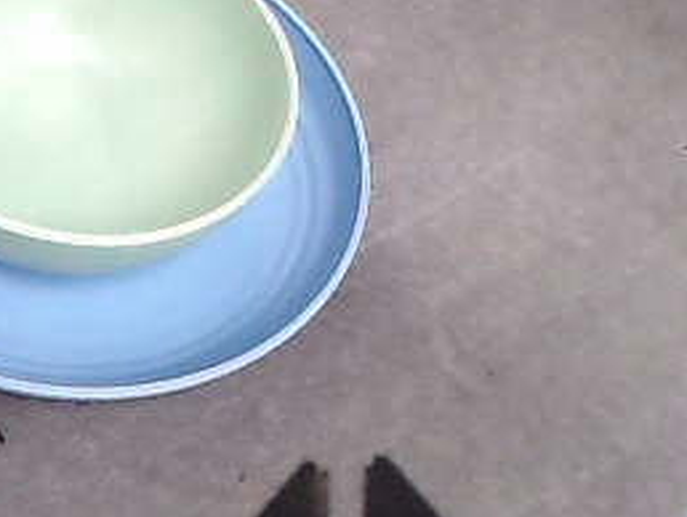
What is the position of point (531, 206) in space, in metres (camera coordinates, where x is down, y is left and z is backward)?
(-0.021, -0.074, -0.478)

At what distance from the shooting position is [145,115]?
16.95 inches

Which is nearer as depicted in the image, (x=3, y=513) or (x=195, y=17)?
(x=3, y=513)

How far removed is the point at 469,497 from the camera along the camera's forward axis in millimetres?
402

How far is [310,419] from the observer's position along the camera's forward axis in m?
0.400

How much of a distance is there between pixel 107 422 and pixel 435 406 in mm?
111

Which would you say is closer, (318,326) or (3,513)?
(3,513)

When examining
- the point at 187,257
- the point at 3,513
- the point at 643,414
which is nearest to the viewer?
the point at 3,513

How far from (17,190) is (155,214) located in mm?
47

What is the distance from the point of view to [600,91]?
0.527 metres

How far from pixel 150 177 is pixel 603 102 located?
0.697 feet

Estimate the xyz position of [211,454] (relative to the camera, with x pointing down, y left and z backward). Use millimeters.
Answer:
(61, 41, -383)

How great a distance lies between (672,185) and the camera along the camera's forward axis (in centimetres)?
50.9

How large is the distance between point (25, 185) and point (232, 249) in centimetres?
7.3

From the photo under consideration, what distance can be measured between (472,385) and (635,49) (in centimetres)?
20.6

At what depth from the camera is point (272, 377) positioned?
1.325ft

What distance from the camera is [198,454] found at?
15.02 inches

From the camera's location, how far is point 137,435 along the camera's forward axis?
379mm

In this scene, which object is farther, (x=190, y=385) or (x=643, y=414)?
(x=643, y=414)

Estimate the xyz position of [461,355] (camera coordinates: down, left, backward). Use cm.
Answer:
(3.4, -4.2, -43.0)

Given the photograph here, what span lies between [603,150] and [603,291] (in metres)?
0.072

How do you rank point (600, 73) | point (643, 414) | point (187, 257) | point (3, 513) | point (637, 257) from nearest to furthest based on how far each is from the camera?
point (3, 513) → point (187, 257) → point (643, 414) → point (637, 257) → point (600, 73)

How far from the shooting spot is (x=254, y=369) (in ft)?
1.325
